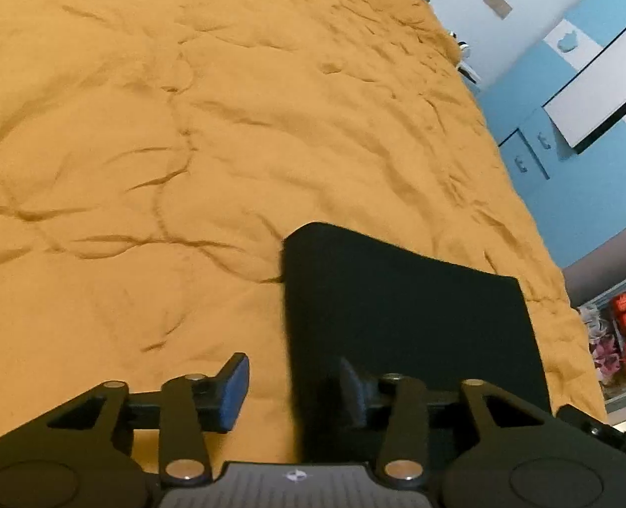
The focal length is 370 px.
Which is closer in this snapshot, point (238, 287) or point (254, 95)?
point (238, 287)

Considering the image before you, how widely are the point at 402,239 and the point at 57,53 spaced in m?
0.353

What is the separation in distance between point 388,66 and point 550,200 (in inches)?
47.63

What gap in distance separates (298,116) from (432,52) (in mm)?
891

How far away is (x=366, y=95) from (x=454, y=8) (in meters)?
1.639

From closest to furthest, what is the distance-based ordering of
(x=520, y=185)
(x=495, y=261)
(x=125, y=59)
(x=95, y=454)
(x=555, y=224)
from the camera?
(x=95, y=454) → (x=125, y=59) → (x=495, y=261) → (x=555, y=224) → (x=520, y=185)

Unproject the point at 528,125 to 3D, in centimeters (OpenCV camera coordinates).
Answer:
(110.0, -66.0, 157.8)

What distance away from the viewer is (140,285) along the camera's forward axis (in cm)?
17.8

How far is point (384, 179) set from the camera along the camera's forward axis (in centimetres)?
36.0

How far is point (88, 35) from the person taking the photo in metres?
0.262

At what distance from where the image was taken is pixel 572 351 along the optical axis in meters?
0.384

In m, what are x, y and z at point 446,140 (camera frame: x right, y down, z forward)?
(0.219, -0.186, 0.558)

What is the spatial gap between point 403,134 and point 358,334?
33.2 centimetres

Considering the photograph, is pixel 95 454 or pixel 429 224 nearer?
pixel 95 454

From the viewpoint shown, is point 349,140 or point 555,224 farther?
point 555,224

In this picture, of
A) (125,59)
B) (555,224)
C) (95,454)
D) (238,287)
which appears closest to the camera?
(95,454)

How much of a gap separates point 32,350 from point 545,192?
1781mm

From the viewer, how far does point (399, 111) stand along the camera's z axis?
473mm

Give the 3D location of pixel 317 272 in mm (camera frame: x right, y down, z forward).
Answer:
(3, 10, 211)

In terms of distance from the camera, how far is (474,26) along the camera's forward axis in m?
1.581

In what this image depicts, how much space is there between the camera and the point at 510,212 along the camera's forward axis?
530mm

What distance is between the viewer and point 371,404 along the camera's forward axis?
3.85 inches

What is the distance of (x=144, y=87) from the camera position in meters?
0.264
